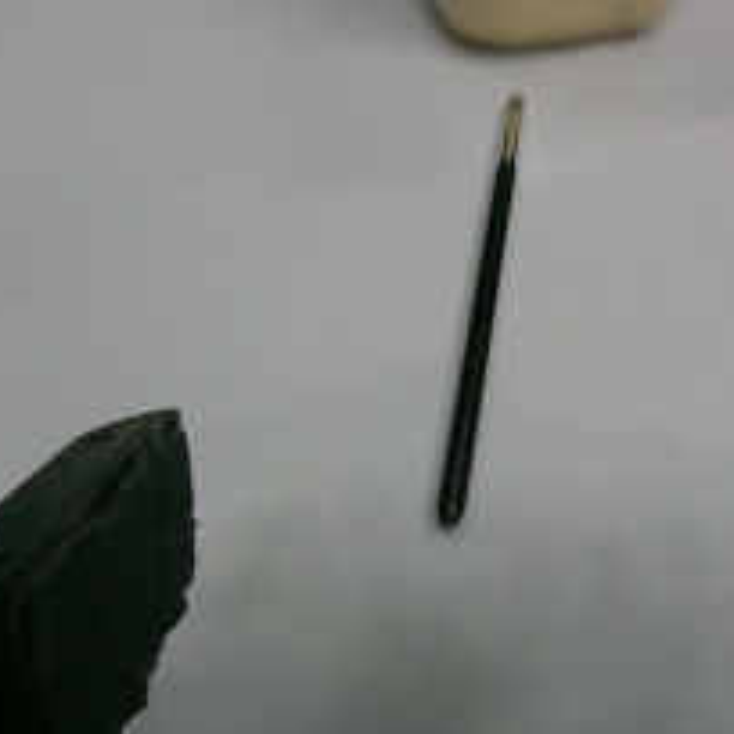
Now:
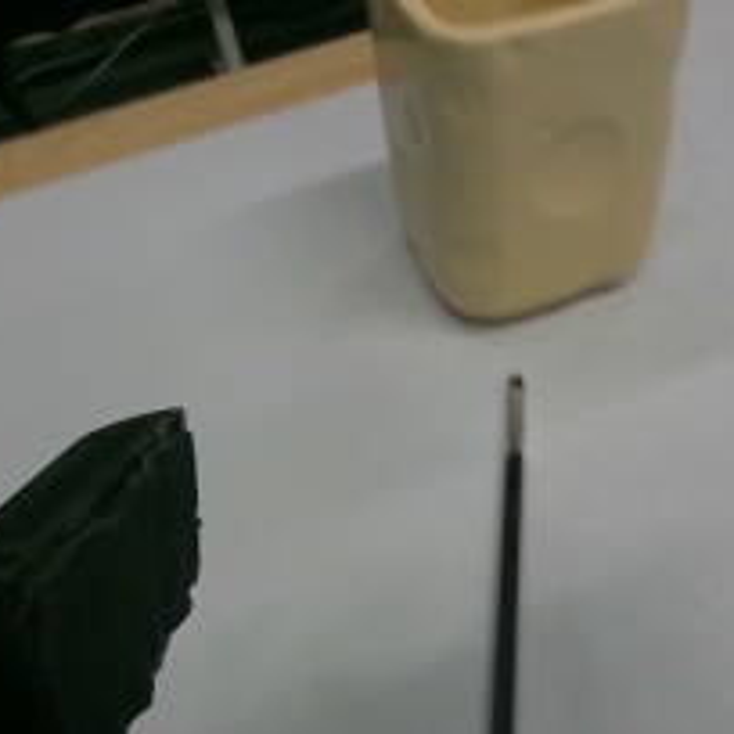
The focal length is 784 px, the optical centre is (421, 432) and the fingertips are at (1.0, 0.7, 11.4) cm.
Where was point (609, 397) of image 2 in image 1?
[618, 131]
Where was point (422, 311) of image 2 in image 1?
[418, 35]
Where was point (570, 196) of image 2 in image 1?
out of view
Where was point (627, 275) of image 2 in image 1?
[648, 24]
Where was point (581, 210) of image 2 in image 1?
out of view
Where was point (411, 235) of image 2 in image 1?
out of view
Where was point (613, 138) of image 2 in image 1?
out of view
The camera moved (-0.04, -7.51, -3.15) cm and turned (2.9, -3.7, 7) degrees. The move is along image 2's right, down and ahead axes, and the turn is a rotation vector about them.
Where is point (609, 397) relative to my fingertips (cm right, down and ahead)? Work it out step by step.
Same point in image 1: (618, 131)
Lens distortion: small
With the camera's turn undone = (618, 131) rotated by (-2.9, 3.7, -7) degrees = (632, 146)
Shift in y = 146 - 397 = -251 px
Pixels from centre = 146 - 432 = -286 px
Depth = (focal length × move down - pixels from centre × move ahead) / shift = (784 × (-7.51) - (-286) × (-3.15)) / (-251) = (-5887.84 - 900.9) / (-251) = -6788.74 / (-251) = 27.0 cm
Right of the camera = (x - centre x) × depth / focal length = (609 - 421) × 27.0 / 784 = 6.5 cm
Down from the camera = (y - centre y) × depth / focal length = (397 - 432) × 27.0 / 784 = -1.2 cm
Offset = (right, down, depth) - fingertips = (6.5, -1.2, 27.0) - (1.0, 0.7, 11.4) = (5.5, -1.9, 15.6) cm
Is that point where the fingertips would close? no
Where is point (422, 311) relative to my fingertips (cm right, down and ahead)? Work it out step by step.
Same point in image 1: (418, 35)
Lens distortion: small
With the camera's turn undone = (418, 35) rotated by (-2.9, 3.7, -7) degrees = (423, 84)
Shift in y = 84 - 311 = -227 px
Pixels from centre = 84 - 432 = -348 px
Depth = (focal length × move down - pixels from centre × move ahead) / shift = (784 × (-7.51) - (-348) × (-3.15)) / (-227) = (-5887.84 - 1096.2) / (-227) = -6984.04 / (-227) = 30.8 cm
Right of the camera = (x - centre x) × depth / focal length = (422 - 421) × 30.8 / 784 = 0.0 cm
Down from the camera = (y - centre y) × depth / focal length = (311 - 432) × 30.8 / 784 = -4.8 cm
Offset = (right, down, depth) - fingertips = (0.0, -4.8, 30.8) - (1.0, 0.7, 11.4) = (-1.0, -5.5, 19.4) cm
Is that point where the fingertips would close? no
